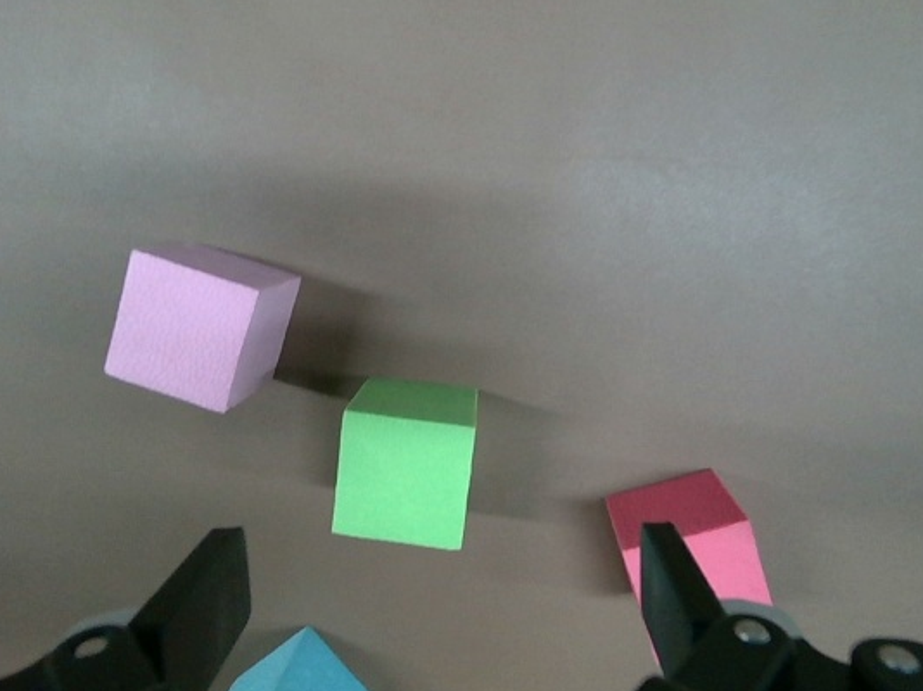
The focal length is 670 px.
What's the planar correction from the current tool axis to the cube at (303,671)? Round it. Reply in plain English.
Aiming the tool tip at the cube at (303,671) without moving forward requires 3 inches left and 7 inches down.
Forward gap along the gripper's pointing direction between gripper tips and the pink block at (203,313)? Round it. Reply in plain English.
Moving straight along its axis, the tool tip reaches the level of the pink block at (203,313) after 5 inches.
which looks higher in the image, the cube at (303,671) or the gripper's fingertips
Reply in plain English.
In the image, the gripper's fingertips appear higher than the cube at (303,671).
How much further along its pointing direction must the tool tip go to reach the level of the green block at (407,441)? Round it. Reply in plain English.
In the pointing direction, the distance still to close between the jaws and the green block at (407,441) is 5 inches.
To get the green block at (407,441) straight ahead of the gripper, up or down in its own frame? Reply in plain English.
To aim directly at the green block at (407,441), the end effector must shift, in its own frame, down.
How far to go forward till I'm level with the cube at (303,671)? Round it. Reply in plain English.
In the gripper's forward direction, the gap from the tips to the cube at (303,671) measures 7 inches.
